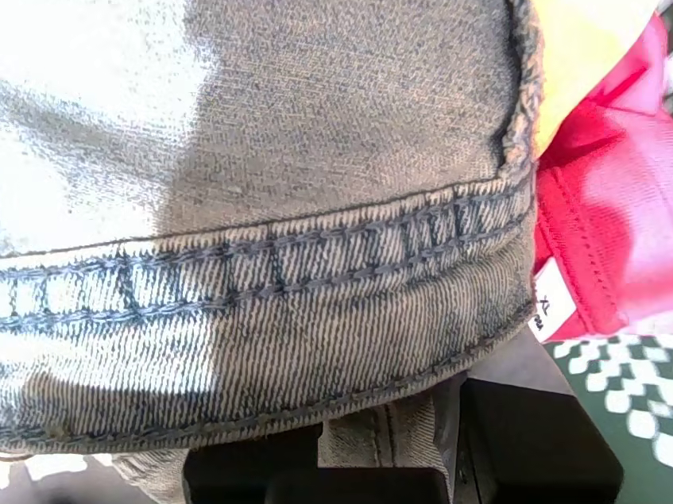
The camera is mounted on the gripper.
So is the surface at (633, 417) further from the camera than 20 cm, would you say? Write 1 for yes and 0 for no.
1

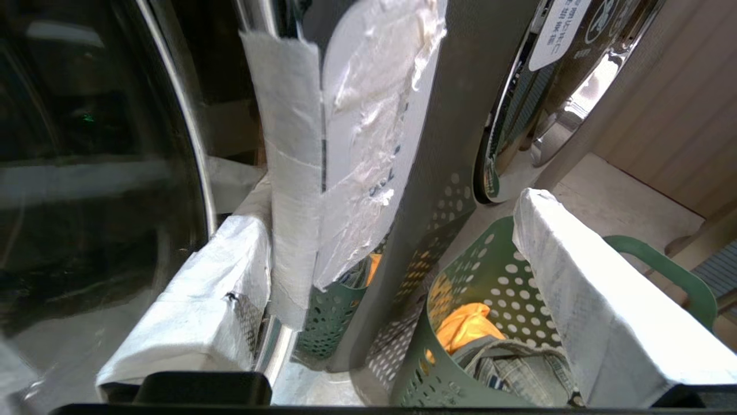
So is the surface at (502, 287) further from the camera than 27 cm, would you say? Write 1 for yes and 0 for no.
1

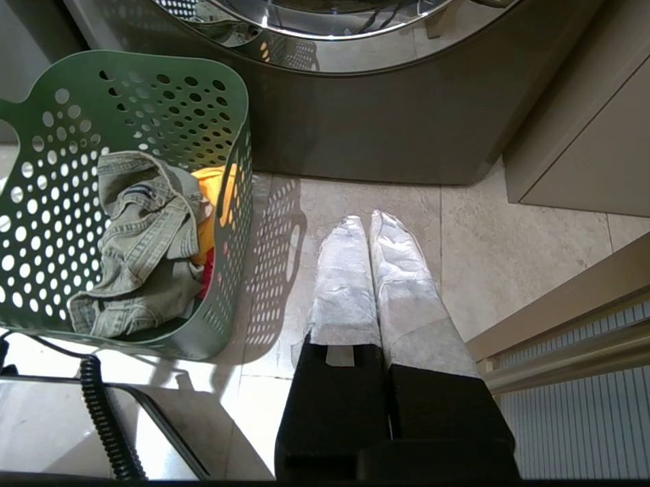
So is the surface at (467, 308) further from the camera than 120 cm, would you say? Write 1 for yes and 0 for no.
0

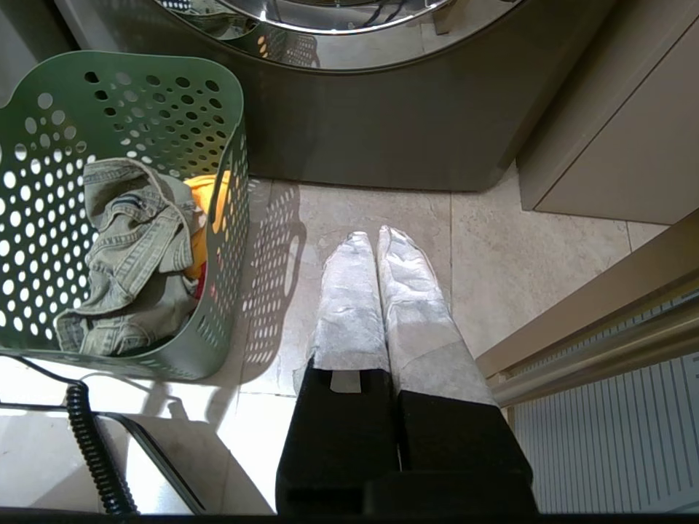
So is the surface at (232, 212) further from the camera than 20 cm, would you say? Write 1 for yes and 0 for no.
1

